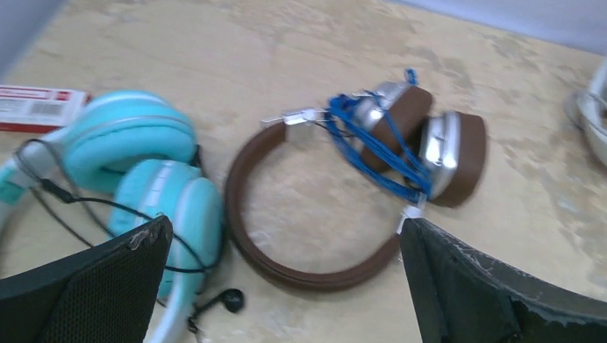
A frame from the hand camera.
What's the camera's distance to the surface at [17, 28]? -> approx. 372 millimetres
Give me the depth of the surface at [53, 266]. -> approx. 94 millimetres
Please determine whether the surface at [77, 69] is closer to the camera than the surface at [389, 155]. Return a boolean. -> false
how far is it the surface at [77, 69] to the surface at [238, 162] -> approx. 196 millimetres
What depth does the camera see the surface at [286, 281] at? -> approx. 262 millimetres
